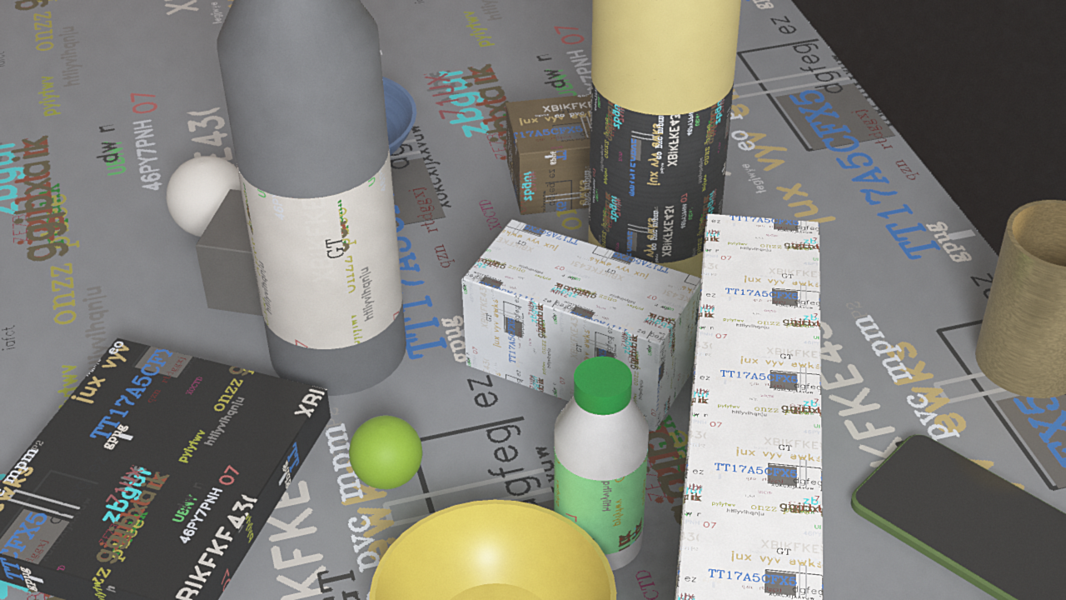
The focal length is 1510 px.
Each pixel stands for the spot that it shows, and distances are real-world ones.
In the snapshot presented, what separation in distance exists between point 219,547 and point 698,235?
0.361 meters

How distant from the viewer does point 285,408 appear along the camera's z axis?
35.48 inches

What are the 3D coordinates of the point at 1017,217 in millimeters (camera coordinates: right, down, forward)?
(292, -50, 911)

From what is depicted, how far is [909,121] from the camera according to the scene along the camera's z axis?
5.341ft

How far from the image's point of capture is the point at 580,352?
0.906 meters

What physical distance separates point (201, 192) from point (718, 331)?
455mm

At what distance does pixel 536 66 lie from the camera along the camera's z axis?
4.029ft

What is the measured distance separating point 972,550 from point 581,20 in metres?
0.615

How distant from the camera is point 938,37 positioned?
1.533 meters

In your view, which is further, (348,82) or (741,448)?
(348,82)

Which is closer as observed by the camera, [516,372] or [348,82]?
[348,82]

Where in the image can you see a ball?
[386,452]

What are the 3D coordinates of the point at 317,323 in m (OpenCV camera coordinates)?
(-0.129, 0.014, 0.906)

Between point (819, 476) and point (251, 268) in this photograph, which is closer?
point (819, 476)

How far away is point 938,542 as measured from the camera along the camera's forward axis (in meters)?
0.843

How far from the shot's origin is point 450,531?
2.707 feet

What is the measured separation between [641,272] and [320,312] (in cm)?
19.5

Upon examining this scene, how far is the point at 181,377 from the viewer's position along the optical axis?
3.026 ft
